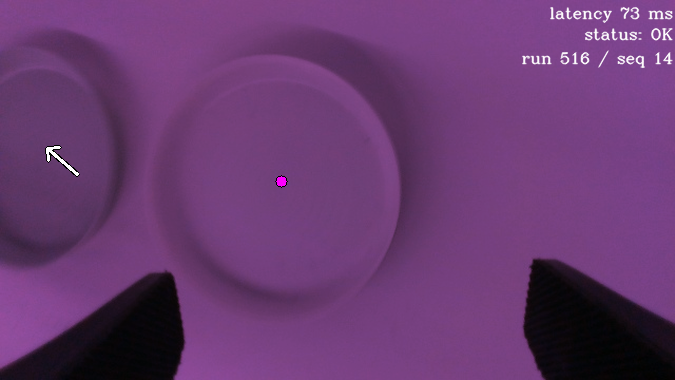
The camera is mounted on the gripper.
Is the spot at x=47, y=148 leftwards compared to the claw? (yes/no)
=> Yes
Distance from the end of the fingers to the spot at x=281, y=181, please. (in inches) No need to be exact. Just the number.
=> 9
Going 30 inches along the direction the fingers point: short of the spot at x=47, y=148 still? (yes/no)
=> No
